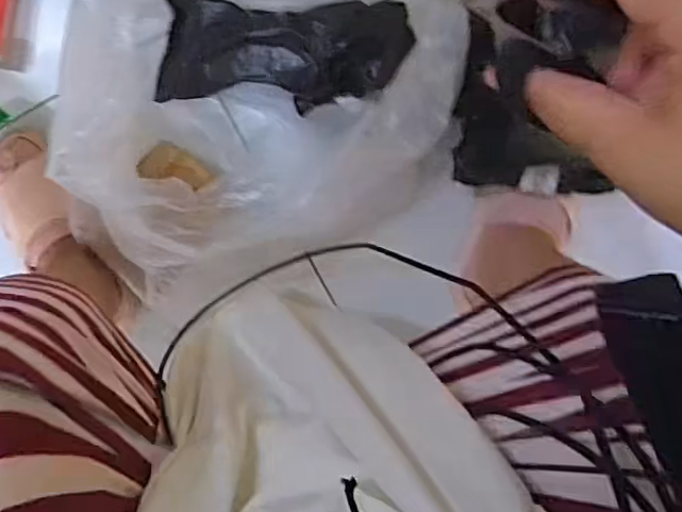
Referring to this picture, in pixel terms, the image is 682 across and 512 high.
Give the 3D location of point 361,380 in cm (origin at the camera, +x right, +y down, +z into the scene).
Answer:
(0.9, 8.7, 47.6)

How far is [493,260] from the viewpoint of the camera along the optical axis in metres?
0.700

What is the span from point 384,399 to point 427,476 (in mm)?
76

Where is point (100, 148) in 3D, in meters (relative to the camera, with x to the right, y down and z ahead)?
(-0.211, -0.094, 0.500)

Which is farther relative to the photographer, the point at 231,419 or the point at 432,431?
the point at 231,419

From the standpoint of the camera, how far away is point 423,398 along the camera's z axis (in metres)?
0.435

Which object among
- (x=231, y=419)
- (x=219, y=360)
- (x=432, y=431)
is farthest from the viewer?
(x=219, y=360)

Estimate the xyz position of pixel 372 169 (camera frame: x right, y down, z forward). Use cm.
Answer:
(2.9, -9.2, 65.2)

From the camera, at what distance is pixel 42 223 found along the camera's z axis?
2.081 ft

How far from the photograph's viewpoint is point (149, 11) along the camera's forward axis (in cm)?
63.3

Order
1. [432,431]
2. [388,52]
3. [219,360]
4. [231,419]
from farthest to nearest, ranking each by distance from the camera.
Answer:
[388,52], [219,360], [231,419], [432,431]

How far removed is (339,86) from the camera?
0.622m

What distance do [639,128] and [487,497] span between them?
7.91 inches

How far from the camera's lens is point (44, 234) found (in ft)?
2.090

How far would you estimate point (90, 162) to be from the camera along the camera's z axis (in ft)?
1.626

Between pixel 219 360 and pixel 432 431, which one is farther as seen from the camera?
pixel 219 360

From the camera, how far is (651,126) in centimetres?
24.3

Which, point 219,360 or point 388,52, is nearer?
point 219,360

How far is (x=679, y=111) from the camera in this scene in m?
0.239

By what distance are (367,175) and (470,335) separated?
192mm

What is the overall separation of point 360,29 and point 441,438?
388 mm

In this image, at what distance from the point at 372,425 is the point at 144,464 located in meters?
0.153

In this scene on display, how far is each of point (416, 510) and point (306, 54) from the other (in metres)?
0.432
